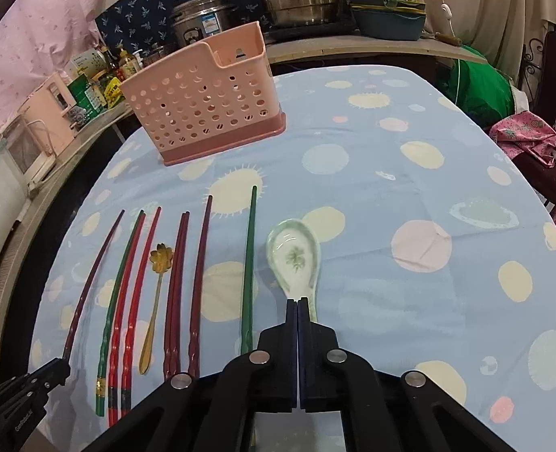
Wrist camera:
How far is the white ceramic spoon seen at (293,256) from me, looking through this camera?
18.0 cm
Could you tell me how far apart the white ceramic spoon seen at (293,256) and point (257,79) really are?
20.6 cm
I'm trying to tell which is farther from the camera, point (352,73) or point (257,79).
Point (352,73)
Please report the distance between the lens and point (117,379).
15.5 cm
